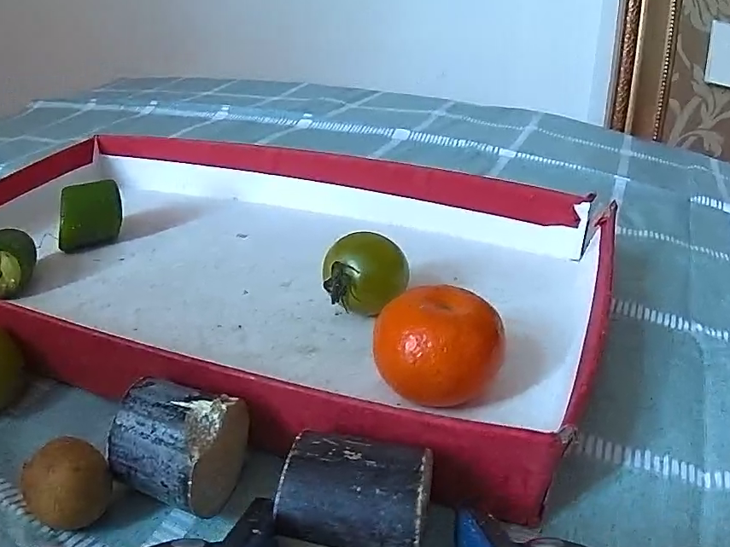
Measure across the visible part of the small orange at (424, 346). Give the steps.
Actual size ≈ 4.3 cm
Opposite edges: (371, 346), (505, 346)
Size in pixels = 505 - 371 = 134 px
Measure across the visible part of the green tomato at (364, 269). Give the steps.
Actual size ≈ 3.4 cm
Opposite edges: (331, 300), (394, 243)
Size in pixels = √((394 - 331)² + (300 - 243)²) = 85 px
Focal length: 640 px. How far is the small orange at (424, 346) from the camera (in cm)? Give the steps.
Depth = focal length × actual size / size in pixels = 640 × 4.3 / 134 = 20.5 cm
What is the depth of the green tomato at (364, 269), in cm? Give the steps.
Depth = focal length × actual size / size in pixels = 640 × 3.4 / 85 = 25.6 cm
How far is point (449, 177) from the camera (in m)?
0.314
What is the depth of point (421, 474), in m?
0.135
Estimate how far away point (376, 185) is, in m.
0.327
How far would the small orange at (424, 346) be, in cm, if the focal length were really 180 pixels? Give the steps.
Depth = focal length × actual size / size in pixels = 180 × 4.3 / 134 = 5.8 cm
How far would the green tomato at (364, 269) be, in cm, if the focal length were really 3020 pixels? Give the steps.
Depth = focal length × actual size / size in pixels = 3020 × 3.4 / 85 = 120.8 cm
